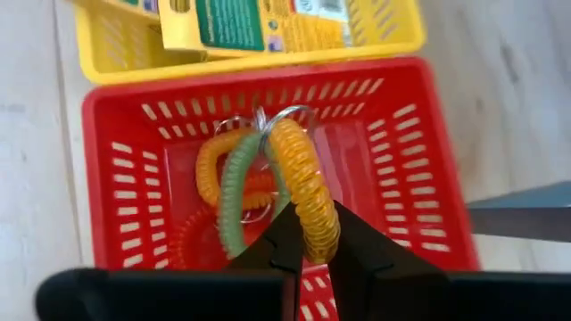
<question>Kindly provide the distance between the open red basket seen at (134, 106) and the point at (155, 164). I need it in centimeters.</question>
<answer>They're about 4.0 centimeters apart.</answer>
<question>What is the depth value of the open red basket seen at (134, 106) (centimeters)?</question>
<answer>Around 12.1 centimeters.</answer>
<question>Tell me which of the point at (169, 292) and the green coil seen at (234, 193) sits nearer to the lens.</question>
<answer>The point at (169, 292), I think.</answer>
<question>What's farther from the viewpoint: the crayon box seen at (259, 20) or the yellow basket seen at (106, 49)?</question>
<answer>That's the crayon box.</answer>
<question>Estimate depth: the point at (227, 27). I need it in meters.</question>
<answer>Close to 0.143 meters.</answer>
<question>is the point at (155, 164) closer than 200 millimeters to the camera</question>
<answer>Yes.</answer>
